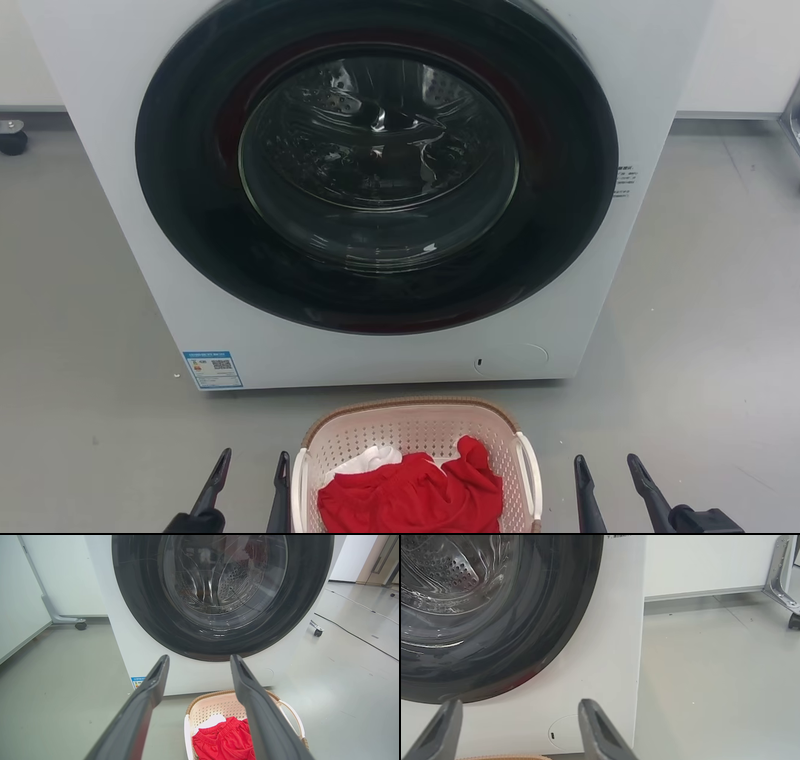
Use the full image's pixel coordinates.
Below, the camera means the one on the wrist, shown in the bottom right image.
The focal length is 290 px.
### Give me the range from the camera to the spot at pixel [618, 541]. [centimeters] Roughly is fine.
Its depth is about 41 cm.

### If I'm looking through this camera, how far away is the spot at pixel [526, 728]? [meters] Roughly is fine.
It's roughly 0.54 m from the lens.

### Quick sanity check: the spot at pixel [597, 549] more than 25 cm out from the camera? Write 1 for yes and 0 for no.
1

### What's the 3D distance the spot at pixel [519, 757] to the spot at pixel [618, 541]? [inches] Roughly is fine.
It's about 13 in.

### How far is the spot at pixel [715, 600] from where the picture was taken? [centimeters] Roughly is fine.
About 131 cm.

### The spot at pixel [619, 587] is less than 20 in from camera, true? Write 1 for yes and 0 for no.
1

